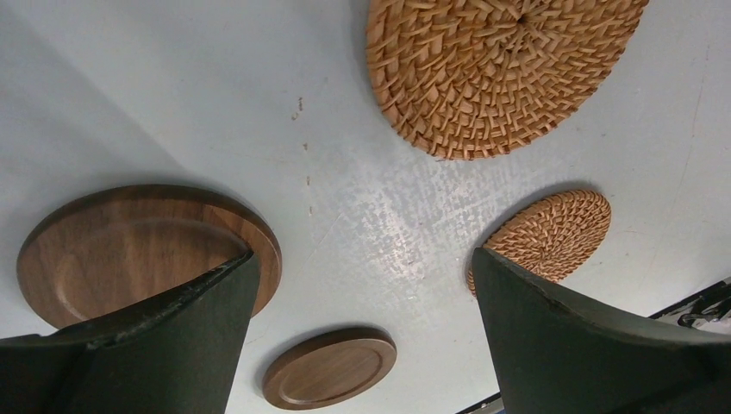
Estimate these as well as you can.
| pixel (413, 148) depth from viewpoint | 149 millimetres. |
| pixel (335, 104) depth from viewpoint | 125 millimetres. |
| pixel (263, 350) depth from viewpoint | 211 millimetres. |
